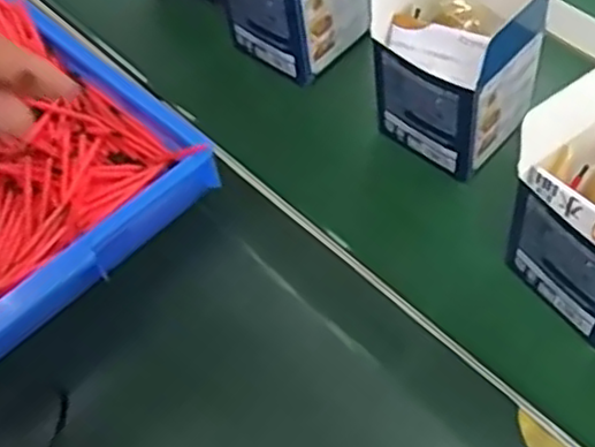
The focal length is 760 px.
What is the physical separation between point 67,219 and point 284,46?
0.656 ft

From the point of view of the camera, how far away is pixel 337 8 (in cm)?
56.7

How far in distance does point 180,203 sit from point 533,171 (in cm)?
23.4

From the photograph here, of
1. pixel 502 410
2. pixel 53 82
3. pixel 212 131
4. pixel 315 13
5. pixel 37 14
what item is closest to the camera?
pixel 53 82

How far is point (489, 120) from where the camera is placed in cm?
49.1

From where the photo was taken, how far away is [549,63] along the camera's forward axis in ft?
1.64

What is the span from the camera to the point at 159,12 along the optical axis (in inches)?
28.66

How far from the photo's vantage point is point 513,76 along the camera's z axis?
19.03 inches

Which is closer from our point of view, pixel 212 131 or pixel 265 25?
pixel 265 25

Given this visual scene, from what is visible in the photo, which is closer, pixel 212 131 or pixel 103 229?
pixel 103 229

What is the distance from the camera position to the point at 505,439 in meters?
0.42

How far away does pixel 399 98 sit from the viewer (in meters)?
0.51

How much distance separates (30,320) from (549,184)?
30.8 centimetres

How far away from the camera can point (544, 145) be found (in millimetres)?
410

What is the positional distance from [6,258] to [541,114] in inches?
13.24

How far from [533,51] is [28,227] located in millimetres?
344

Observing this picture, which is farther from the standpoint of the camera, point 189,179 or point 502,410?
point 189,179

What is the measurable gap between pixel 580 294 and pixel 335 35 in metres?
0.28

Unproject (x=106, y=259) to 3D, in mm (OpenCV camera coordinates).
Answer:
(-117, 22, 500)

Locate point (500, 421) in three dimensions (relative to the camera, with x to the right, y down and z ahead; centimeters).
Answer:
(11.4, 11.1, 42.7)

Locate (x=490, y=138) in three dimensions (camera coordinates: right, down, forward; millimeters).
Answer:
(132, -58, 508)

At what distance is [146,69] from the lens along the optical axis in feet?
2.57

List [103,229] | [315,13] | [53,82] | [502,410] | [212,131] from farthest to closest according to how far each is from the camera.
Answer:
[212,131], [315,13], [103,229], [502,410], [53,82]
